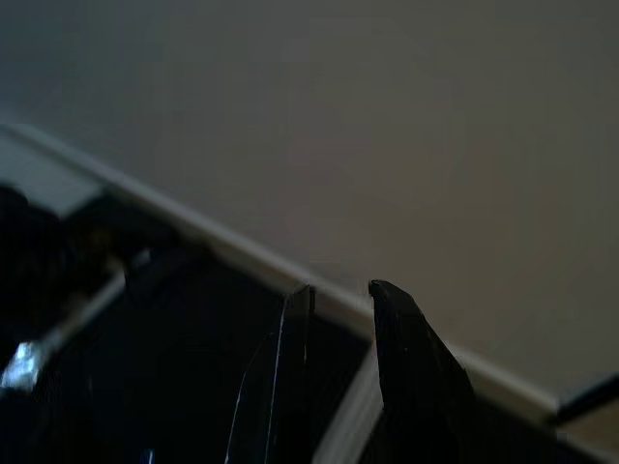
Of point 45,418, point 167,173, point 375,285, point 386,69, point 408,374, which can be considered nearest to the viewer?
point 408,374

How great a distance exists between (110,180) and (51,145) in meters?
0.218

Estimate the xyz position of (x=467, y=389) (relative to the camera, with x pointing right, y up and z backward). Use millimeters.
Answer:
(31, -31, -75)

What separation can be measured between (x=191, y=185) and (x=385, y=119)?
47.8 centimetres

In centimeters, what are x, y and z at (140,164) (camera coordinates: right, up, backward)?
(-37.5, 13.9, -88.2)

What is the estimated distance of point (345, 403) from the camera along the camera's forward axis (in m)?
0.737

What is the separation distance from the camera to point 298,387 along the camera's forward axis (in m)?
0.071

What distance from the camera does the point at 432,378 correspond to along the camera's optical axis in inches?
2.86

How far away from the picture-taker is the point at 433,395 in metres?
0.070

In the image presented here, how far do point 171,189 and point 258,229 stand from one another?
0.235 m

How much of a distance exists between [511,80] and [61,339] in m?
0.867

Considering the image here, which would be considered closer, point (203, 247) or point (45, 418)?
point (45, 418)

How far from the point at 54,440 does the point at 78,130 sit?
0.656 metres

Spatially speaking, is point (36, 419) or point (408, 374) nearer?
point (408, 374)

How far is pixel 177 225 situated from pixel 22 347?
37.7 cm

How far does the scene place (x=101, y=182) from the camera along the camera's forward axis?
1014mm

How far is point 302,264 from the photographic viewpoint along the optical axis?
80.8cm

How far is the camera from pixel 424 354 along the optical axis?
7.7 centimetres

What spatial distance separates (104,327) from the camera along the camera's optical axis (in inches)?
31.31

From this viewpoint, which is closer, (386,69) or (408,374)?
(408,374)

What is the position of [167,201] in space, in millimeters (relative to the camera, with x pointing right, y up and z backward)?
(-325, 58, -913)

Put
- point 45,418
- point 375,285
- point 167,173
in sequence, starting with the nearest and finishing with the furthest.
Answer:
1. point 375,285
2. point 45,418
3. point 167,173

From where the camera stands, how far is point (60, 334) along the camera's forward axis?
0.775 meters
